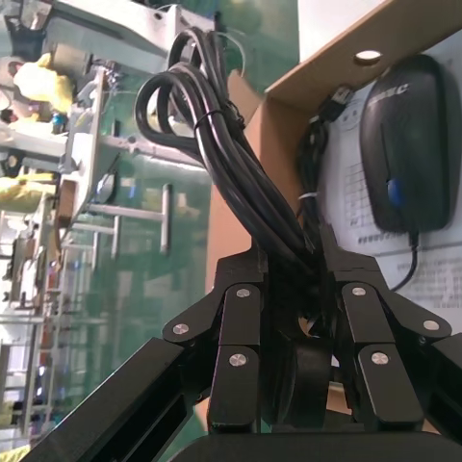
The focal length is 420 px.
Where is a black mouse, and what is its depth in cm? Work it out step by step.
Position in the image: (410, 125)
Edge pixels: (410, 57), (410, 234)
Span in the image = 234 - 57 = 177 px
True span ≈ 10.1 cm
Depth = focal length · true span / span in the image = 420 · 10.1 / 177 = 24.0 cm
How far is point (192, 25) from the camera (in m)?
2.244
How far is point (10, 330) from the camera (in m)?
5.546
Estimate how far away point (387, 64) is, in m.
0.286
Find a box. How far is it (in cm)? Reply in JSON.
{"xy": [407, 24], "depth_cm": 24.7}
